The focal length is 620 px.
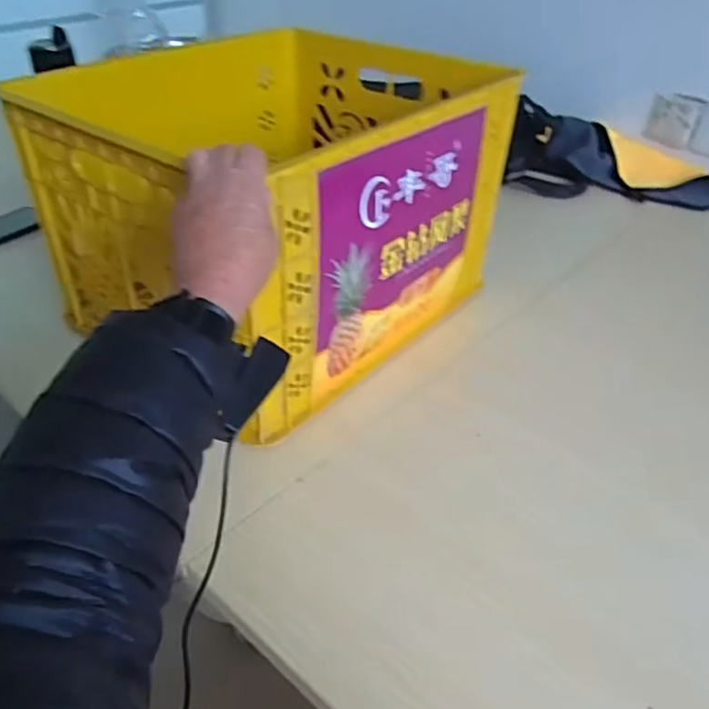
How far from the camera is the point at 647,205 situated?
122.1cm

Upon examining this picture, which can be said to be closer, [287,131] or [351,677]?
[351,677]

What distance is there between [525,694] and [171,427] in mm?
337

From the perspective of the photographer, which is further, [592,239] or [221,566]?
[592,239]

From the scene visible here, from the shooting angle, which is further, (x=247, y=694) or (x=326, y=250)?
(x=247, y=694)

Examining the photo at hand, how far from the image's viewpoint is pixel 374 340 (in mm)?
738

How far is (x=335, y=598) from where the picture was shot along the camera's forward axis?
0.502 metres

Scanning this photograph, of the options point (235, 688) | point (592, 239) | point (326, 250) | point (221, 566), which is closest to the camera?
point (221, 566)

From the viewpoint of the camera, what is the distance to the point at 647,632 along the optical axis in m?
0.487

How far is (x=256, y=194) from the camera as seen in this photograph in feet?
1.429

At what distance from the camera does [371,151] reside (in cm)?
57.6

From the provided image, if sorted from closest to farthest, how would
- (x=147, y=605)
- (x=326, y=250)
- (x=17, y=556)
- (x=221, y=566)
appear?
(x=17, y=556), (x=147, y=605), (x=221, y=566), (x=326, y=250)

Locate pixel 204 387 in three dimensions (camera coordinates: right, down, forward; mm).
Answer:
(-84, 19, 347)

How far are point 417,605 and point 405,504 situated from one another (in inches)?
4.25

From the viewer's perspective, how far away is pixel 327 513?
576 mm

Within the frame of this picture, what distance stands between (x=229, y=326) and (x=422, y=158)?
0.352 meters

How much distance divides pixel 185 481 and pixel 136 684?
3.99 inches

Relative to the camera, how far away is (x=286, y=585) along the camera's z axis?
50.6 centimetres

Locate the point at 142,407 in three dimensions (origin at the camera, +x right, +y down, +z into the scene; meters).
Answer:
(-0.109, 0.028, 0.315)

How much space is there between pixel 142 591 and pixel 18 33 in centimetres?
225.8

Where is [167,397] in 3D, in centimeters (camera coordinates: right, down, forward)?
(-10.1, 2.3, 32.9)

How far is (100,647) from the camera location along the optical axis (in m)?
0.242

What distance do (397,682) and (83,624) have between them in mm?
281
